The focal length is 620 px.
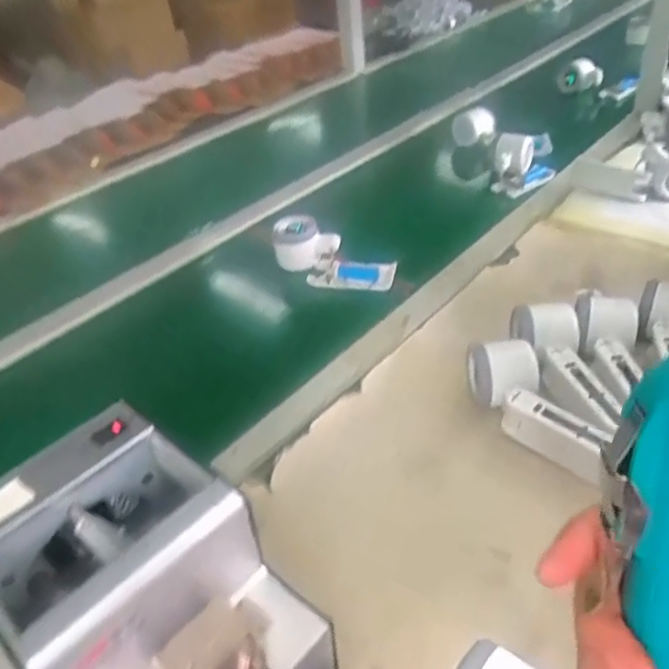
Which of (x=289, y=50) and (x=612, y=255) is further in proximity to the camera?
(x=289, y=50)

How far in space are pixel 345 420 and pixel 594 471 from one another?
210mm

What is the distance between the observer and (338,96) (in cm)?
154.4

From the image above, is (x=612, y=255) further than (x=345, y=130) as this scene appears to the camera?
No

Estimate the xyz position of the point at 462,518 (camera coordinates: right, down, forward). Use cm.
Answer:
(10.0, 14.3, 48.5)

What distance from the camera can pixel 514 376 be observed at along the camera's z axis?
526mm

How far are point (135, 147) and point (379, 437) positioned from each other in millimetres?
925

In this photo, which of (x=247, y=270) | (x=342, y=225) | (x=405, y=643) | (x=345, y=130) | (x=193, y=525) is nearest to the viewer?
(x=193, y=525)

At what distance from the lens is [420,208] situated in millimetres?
1173

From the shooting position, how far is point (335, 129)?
5.483ft

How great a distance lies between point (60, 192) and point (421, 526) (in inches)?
37.98

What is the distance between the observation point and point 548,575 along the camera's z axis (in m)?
0.228

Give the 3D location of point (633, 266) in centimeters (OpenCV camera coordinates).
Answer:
(34.4, -7.8, 71.4)

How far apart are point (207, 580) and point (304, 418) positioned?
0.255 metres

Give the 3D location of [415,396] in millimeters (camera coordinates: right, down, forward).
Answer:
(76, 58, 583)

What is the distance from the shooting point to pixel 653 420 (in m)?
0.187

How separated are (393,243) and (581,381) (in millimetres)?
792

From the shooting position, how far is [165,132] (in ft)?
4.154

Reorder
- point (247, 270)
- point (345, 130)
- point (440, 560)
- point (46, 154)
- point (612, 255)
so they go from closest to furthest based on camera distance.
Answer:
1. point (440, 560)
2. point (612, 255)
3. point (247, 270)
4. point (46, 154)
5. point (345, 130)

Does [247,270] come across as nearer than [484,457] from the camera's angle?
No

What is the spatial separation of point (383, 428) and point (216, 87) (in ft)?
3.337

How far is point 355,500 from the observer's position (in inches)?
19.75

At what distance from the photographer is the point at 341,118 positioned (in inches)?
63.68
